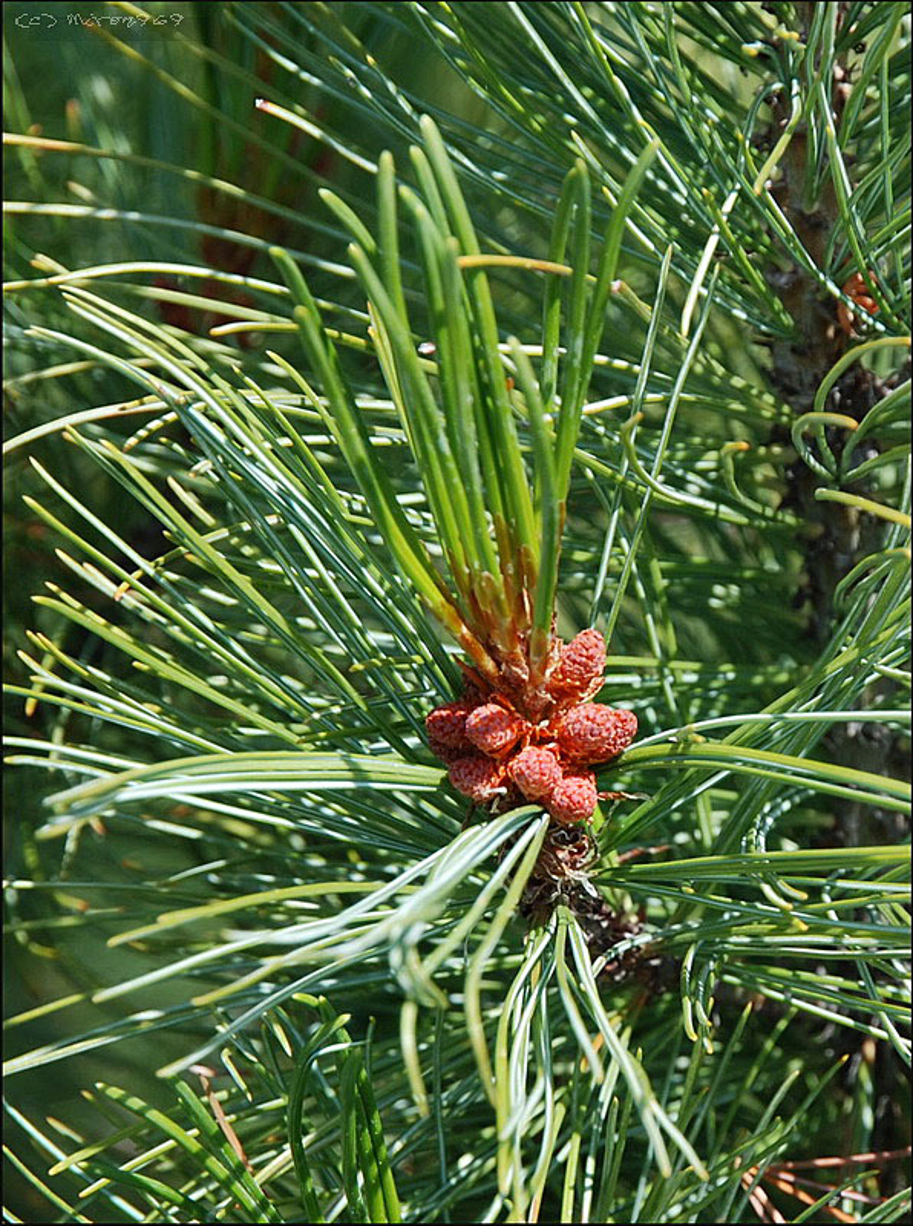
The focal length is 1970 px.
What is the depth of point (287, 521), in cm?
31.3
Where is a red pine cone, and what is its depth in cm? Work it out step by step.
Location: (595, 731)
Opposite edges: (558, 736), (636, 727)
Apparent span = √((636 - 558)² + (736 - 727)²) = 79 px
Physical span ≈ 1.2 cm
Distance = focal length × physical span / apparent span = 1970 × 1.2 / 79 = 29.9 cm
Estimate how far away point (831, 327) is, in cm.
38.2
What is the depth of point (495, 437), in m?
0.276
